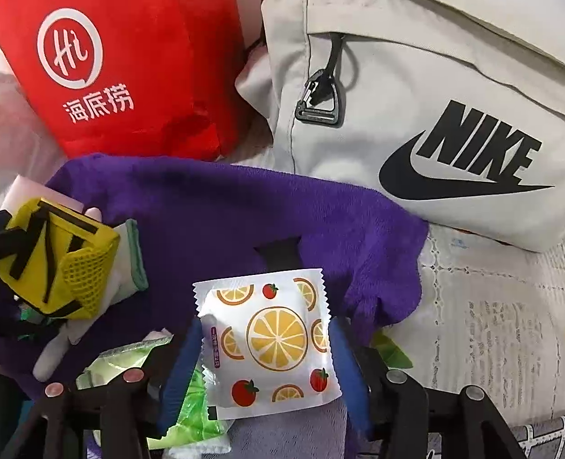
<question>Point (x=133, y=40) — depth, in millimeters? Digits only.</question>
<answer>150</answer>
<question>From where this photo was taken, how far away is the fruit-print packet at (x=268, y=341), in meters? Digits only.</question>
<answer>0.114</answer>
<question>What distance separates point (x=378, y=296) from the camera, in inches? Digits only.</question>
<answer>5.4</answer>
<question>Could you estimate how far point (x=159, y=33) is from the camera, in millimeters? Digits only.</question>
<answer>148</answer>
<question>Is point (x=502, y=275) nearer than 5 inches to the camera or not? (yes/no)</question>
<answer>No</answer>
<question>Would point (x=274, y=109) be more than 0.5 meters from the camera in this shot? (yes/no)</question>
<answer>No</answer>
